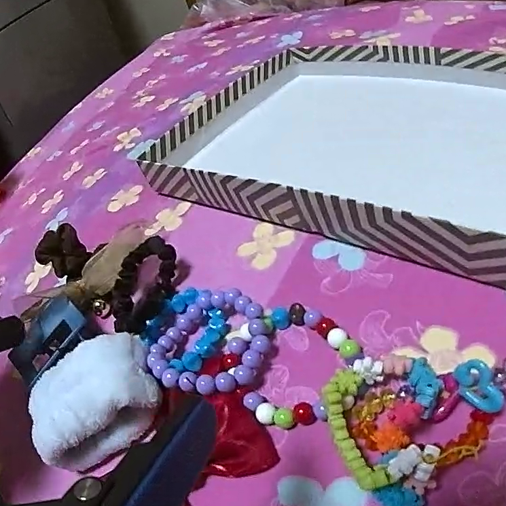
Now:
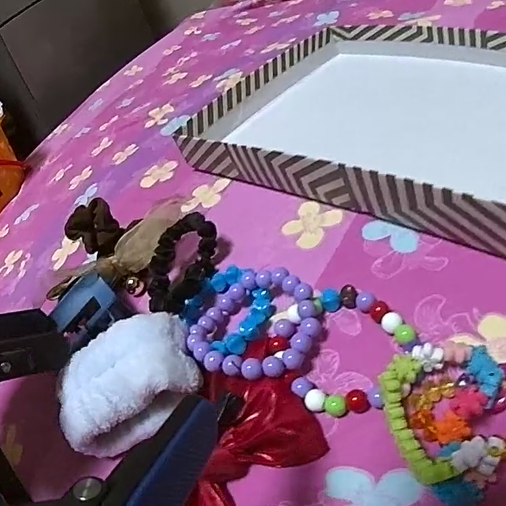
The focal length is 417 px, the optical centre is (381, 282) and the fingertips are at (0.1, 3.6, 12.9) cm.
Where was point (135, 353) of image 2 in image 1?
[99, 371]
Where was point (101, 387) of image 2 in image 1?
[70, 404]
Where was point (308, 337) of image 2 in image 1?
[258, 354]
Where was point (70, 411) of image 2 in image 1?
[41, 427]
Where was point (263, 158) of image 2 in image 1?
[219, 182]
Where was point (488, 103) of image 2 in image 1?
[439, 120]
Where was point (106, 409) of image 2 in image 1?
[75, 424]
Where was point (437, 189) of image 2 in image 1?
[378, 208]
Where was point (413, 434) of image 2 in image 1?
[356, 444]
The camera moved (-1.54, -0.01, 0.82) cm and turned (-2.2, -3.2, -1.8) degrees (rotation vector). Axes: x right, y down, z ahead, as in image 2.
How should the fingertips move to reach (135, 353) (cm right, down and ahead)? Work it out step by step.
In image 1: (99, 371)
Lens distortion: too large to triangulate
Depth ≈ 16.0 cm
Right of the camera ≈ -11.0 cm
Down from the camera ≈ 3.2 cm
From the fingertips = (right, down, depth) - fingertips = (-11.0, 3.2, 16.0) - (0.1, 3.6, 12.9) = (-11.1, -0.4, 3.1) cm
Between the fingers? no
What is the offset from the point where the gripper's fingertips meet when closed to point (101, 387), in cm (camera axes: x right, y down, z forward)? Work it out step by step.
In image 1: (70, 404)
Lens distortion: too large to triangulate
Depth ≈ 15.5 cm
Right of the camera ≈ -12.8 cm
Down from the camera ≈ 4.8 cm
From the fingertips = (right, down, depth) - fingertips = (-12.8, 4.8, 15.5) - (0.1, 3.6, 12.9) = (-12.9, 1.2, 2.6) cm
Between the fingers? no
